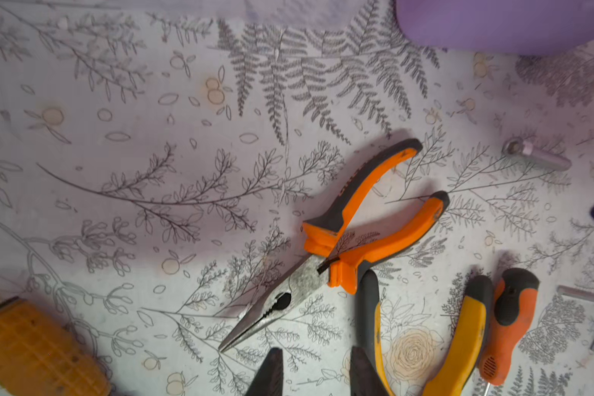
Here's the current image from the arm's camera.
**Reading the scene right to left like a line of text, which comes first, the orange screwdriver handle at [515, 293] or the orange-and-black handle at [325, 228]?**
The orange screwdriver handle

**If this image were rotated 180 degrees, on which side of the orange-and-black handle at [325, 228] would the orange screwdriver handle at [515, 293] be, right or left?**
Left

